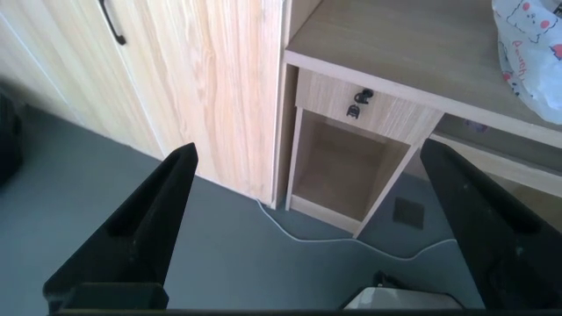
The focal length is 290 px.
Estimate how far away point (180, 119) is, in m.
0.818
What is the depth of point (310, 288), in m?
0.928
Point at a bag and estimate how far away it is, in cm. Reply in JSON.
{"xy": [528, 17], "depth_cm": 45.3}
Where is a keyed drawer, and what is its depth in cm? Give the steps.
Position in the image: (400, 119)
Opposite edges: (298, 85), (431, 130)
Apparent span = √((431 − 298)² + (130 − 85)²) = 140 px
True span ≈ 27.4 cm
Distance = focal length × true span ÷ apparent span = 290 × 27.4 ÷ 140 = 56.8 cm
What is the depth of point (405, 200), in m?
1.115
